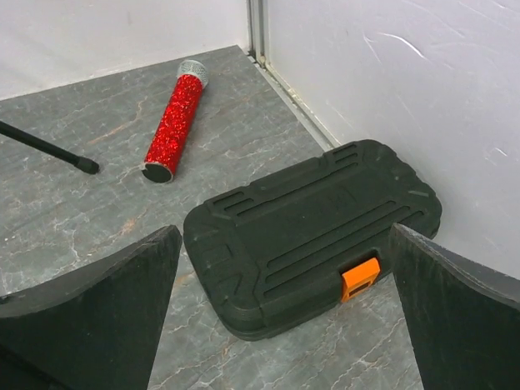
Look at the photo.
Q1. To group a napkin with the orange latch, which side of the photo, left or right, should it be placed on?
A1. right

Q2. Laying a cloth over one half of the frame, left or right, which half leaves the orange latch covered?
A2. right

